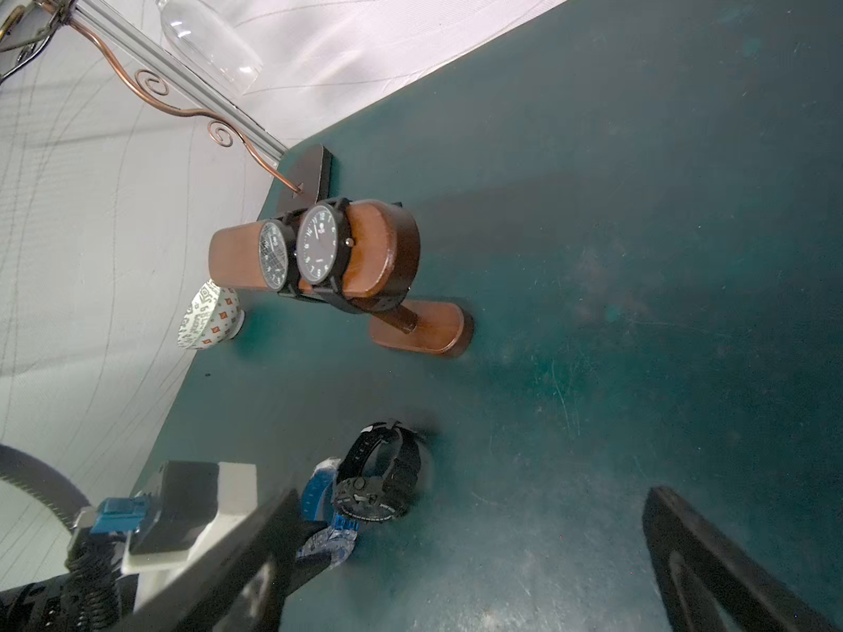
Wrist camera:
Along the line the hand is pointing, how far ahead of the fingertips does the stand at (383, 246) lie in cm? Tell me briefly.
10.3 centimetres from the fingertips.

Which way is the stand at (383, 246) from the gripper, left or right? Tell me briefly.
I'd say left.

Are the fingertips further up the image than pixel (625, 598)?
Yes.

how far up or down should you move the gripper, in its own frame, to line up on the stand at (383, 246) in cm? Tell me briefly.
3.6 centimetres up in the tool frame.

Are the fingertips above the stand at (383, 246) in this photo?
No.

